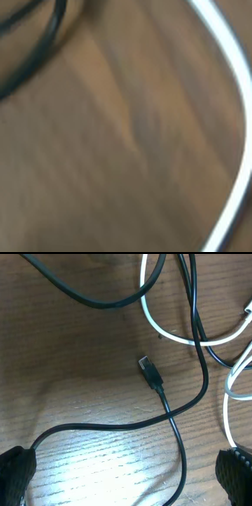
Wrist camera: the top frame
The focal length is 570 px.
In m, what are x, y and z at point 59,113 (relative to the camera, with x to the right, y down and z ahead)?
(-0.021, -0.004, 0.174)

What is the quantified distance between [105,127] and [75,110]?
1.0 cm

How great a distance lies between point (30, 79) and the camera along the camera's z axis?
0.573 feet

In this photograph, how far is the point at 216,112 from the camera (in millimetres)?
186

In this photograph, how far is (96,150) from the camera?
0.17 meters

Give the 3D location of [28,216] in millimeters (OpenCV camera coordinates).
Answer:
(-28, 26, 163)

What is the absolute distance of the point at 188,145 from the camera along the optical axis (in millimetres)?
181

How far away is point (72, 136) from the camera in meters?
0.17

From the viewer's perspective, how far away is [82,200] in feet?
0.55

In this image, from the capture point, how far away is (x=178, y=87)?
0.608 feet

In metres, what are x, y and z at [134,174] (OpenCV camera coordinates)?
(0.002, 0.015, 0.174)

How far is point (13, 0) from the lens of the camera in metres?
0.18

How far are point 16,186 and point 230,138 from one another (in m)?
0.07

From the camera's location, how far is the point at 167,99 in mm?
183
